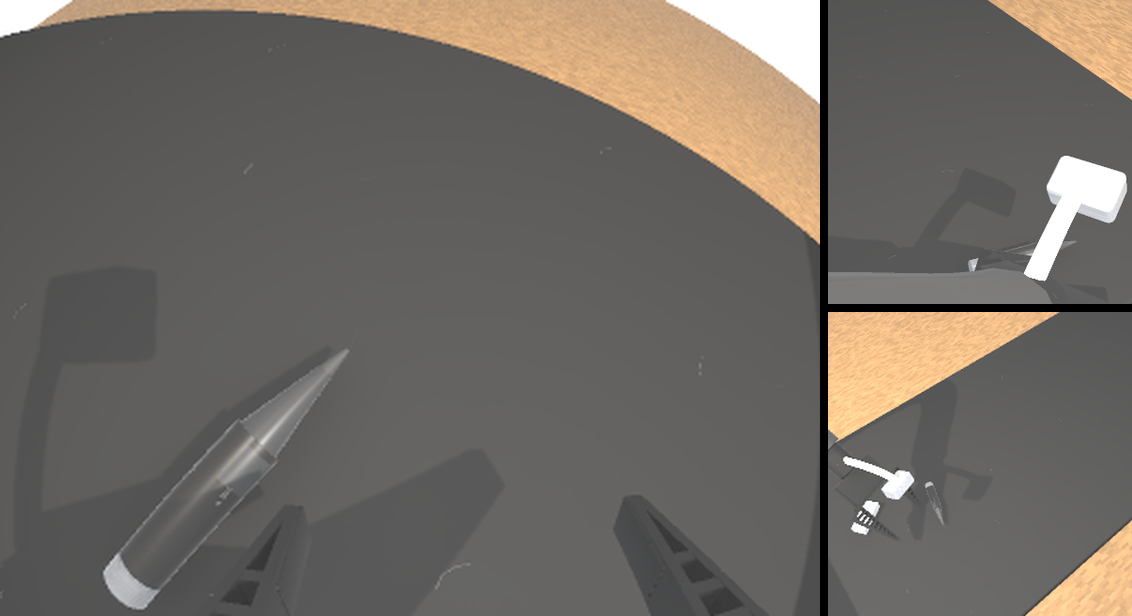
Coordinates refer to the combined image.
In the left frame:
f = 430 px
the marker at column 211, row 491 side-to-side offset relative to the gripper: left 8 centimeters
